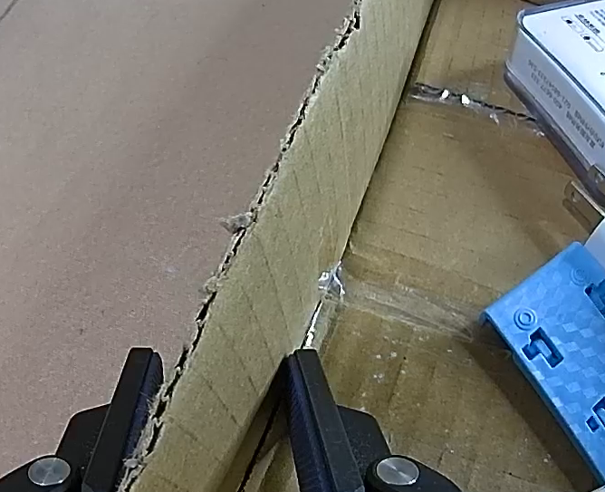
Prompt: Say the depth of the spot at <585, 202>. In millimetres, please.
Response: It's about 161mm away.

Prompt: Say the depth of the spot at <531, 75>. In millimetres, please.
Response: It's about 170mm away.

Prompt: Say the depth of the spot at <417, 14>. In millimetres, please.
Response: It's about 185mm away.

